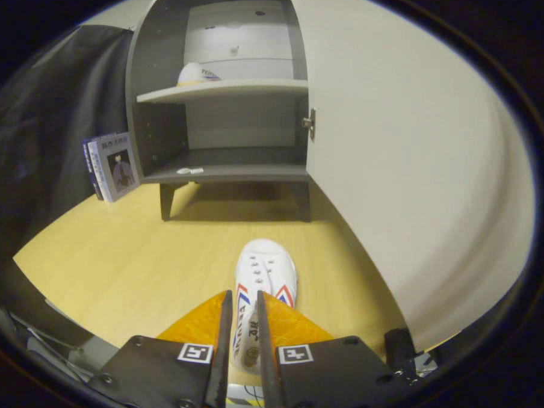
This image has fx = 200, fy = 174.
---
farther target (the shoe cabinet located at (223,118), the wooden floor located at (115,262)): the shoe cabinet
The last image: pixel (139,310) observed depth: 19.9 centimeters
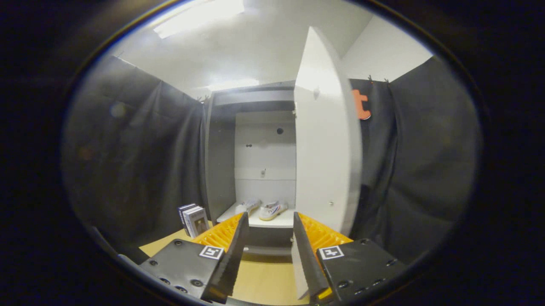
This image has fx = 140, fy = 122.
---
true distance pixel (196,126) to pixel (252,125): 63.6 centimeters
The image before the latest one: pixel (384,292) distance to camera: 26.1 centimeters
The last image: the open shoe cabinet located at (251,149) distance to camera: 79.6 centimeters
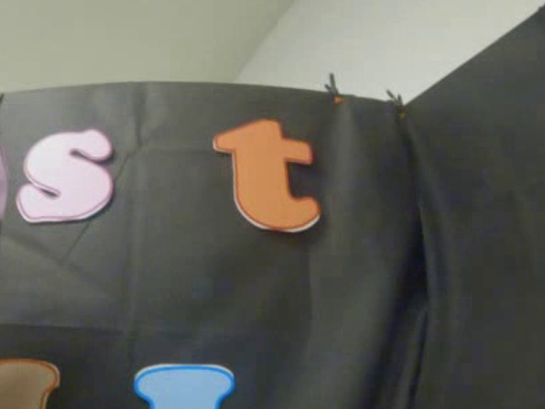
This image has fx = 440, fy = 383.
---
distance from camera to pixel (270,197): 85.0 centimeters
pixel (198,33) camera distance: 188.9 centimeters
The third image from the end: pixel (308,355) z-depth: 5.7 centimeters
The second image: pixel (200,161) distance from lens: 105.0 centimeters
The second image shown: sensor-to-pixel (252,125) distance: 80.8 centimeters
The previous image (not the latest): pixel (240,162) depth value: 79.2 centimeters
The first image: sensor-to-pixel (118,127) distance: 65.9 centimeters
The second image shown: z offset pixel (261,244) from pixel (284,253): 9.0 centimeters
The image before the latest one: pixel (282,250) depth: 51.4 centimeters
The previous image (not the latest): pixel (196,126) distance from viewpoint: 106.9 centimeters
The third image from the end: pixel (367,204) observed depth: 17.7 centimeters
